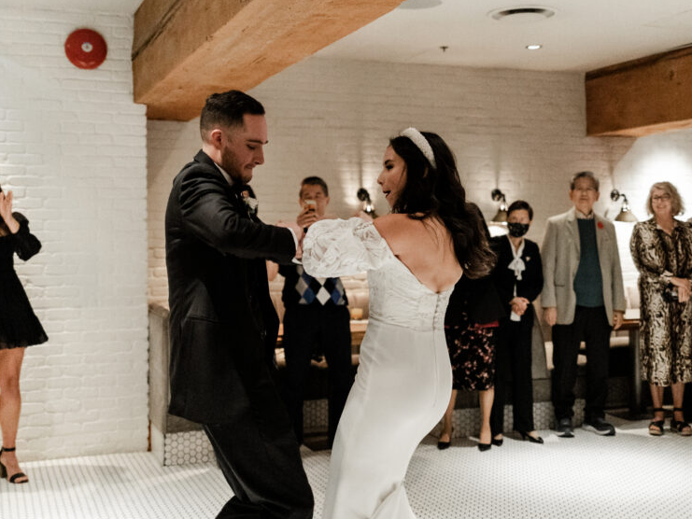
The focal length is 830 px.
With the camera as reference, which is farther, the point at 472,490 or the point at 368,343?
the point at 472,490

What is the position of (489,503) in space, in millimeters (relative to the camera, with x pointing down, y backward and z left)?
(1297, -4394, -765)

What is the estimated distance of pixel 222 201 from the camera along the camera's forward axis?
2.39m

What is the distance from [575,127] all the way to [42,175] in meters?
4.99

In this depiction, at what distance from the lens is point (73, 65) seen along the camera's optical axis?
5.56 meters

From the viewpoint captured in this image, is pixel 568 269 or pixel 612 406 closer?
pixel 568 269

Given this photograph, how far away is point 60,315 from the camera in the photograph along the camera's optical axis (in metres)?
5.60

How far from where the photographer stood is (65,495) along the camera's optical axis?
474 cm

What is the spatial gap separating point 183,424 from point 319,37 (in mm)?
2664

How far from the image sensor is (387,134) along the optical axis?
24.2 feet

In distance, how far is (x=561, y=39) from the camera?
6.50 meters

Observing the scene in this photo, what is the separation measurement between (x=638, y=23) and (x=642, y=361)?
2464 millimetres

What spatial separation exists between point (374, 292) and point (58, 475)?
3221mm

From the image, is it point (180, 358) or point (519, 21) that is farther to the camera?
point (519, 21)

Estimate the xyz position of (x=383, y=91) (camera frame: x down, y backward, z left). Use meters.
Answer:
(-1.50, -7.34, -0.33)

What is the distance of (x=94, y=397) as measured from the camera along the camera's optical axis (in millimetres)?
5667

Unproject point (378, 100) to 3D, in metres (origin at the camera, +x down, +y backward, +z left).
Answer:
(-1.42, -7.33, -0.29)

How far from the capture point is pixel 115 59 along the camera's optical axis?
564 centimetres

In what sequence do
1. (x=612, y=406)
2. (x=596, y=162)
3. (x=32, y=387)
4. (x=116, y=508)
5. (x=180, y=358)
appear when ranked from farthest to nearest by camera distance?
(x=596, y=162), (x=612, y=406), (x=32, y=387), (x=116, y=508), (x=180, y=358)

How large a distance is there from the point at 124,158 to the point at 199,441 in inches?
77.9

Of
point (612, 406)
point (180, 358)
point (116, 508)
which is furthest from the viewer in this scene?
point (612, 406)

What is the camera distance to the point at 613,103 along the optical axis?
25.0ft

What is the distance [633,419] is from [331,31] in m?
4.15
